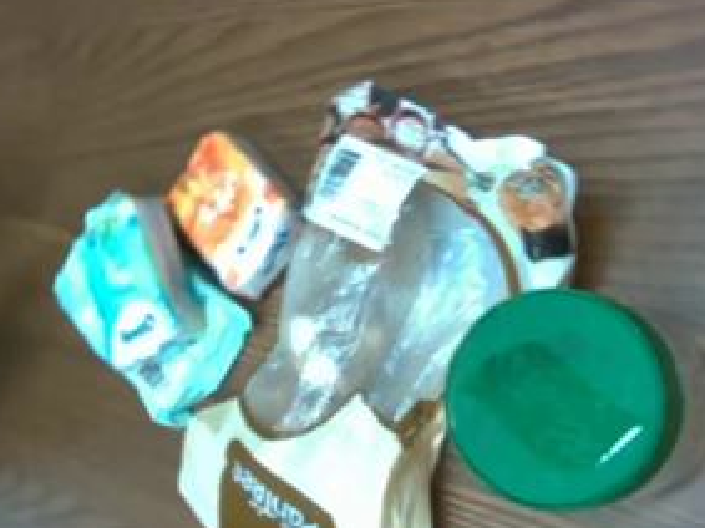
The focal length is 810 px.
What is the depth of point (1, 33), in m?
0.568
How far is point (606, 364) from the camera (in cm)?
22.7
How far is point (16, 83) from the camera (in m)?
0.551
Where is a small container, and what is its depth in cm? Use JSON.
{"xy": [581, 397], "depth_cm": 23.1}
